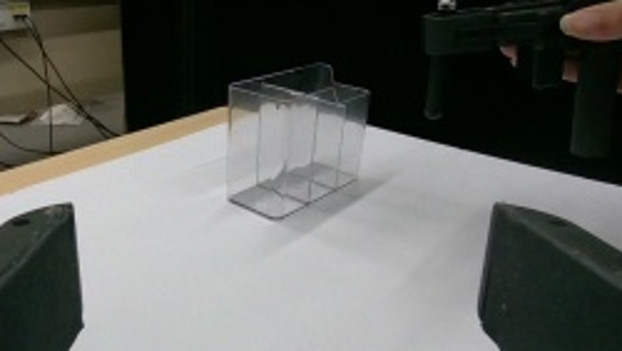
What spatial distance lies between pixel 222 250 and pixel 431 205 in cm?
19.9

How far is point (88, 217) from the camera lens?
0.419m

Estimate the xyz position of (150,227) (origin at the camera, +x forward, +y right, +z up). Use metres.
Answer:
(0.411, -0.126, -0.041)

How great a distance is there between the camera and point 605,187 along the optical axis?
0.558 metres

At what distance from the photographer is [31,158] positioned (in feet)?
6.579

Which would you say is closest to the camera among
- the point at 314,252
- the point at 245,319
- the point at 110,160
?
the point at 245,319

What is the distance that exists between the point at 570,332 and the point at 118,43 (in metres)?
1.902

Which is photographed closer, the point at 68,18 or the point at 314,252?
the point at 314,252

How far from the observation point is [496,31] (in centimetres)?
36.0

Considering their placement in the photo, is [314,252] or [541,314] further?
[314,252]

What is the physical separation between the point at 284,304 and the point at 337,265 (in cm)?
6.3

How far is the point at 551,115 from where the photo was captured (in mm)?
1074

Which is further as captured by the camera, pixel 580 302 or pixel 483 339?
pixel 483 339

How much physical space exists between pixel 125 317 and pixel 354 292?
0.148m

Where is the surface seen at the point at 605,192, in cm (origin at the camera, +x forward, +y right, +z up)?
(55.0, 27.6, -1.7)

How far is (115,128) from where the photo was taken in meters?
1.942

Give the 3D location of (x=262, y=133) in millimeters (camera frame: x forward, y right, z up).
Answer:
(425, -39, 33)

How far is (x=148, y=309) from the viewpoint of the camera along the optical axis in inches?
12.63

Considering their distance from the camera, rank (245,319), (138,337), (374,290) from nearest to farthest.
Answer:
1. (138,337)
2. (245,319)
3. (374,290)

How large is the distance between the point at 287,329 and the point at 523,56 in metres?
0.246

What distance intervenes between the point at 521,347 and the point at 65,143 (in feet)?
6.953

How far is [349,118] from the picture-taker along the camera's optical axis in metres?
0.476

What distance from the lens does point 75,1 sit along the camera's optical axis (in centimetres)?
163.7
